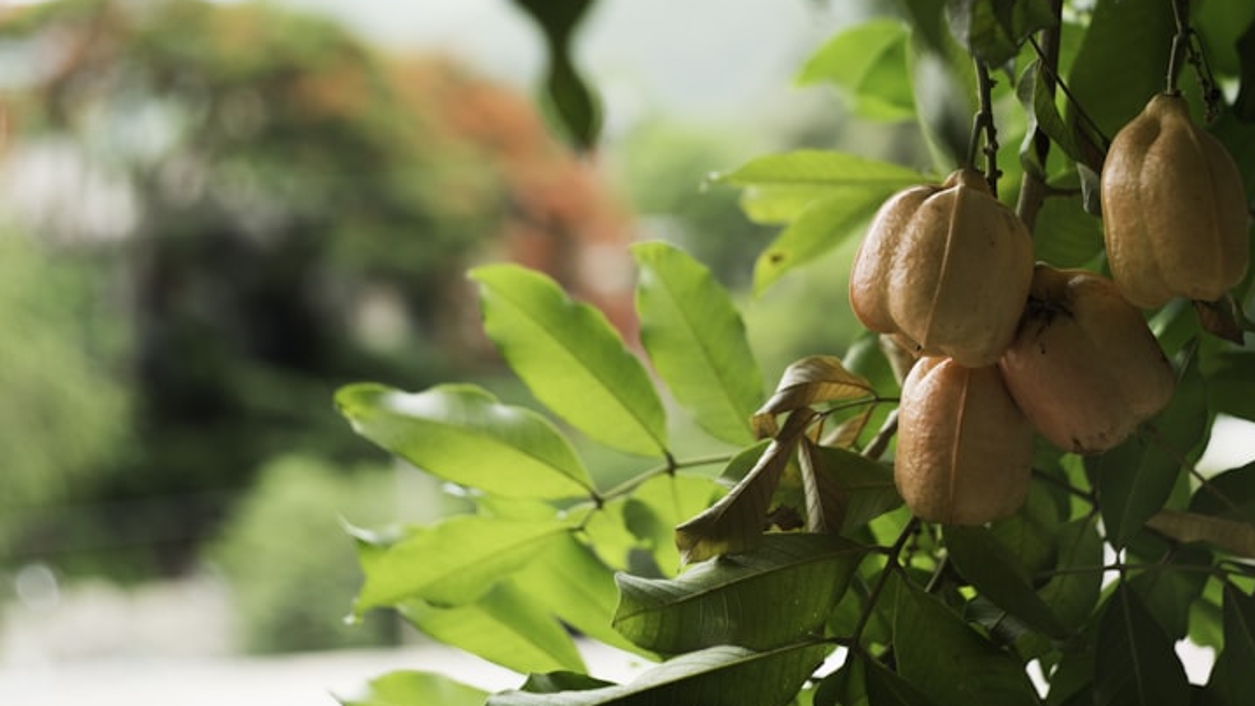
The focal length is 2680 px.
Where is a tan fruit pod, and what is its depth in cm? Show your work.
Pixel: (1173, 209)
Edge pixels: (1156, 95), (1189, 298)
Apparent span = √((1189 − 1156)² + (298 − 95)²) = 206 px
Real span ≈ 7.9 cm
Distance from the camera = focal length × real span / apparent span = 2680 × 7.9 / 206 = 102.8 cm
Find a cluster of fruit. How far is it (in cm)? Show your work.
Pixel: (1038, 312)
Edge pixels: (895, 463), (1224, 148)
Apparent span = √((1224 − 895)² + (463 − 148)²) = 455 px
Real span ≈ 17.7 cm
Distance from the camera = focal length × real span / apparent span = 2680 × 17.7 / 455 = 104.3 cm
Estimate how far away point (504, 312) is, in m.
1.35
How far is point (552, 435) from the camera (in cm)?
133.7
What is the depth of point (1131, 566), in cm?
117.1
